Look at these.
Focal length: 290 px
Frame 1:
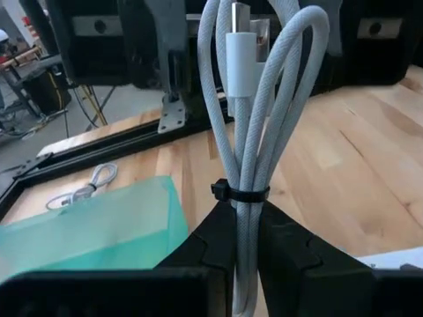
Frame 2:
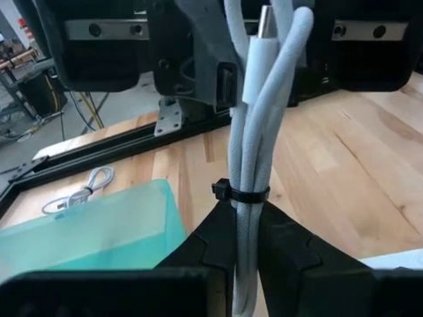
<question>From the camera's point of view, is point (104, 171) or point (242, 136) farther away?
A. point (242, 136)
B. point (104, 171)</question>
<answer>B.</answer>
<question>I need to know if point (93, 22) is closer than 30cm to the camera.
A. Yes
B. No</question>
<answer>A.</answer>
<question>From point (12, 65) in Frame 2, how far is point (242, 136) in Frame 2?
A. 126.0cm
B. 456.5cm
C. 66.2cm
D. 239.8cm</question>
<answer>B.</answer>
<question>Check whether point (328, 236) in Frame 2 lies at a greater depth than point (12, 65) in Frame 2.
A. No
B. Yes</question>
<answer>A.</answer>
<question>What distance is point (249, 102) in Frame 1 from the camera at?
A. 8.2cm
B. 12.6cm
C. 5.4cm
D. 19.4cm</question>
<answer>A.</answer>
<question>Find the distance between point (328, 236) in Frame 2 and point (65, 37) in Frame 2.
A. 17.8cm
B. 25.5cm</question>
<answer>B.</answer>
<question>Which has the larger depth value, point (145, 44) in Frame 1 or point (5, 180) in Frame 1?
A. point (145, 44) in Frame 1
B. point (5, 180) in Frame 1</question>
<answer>B.</answer>
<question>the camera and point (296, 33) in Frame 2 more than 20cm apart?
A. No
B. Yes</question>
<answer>A.</answer>
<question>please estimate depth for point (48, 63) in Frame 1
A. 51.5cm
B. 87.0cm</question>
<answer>B.</answer>
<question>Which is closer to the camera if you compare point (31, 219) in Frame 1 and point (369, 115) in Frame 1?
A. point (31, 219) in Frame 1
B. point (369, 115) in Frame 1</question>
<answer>A.</answer>
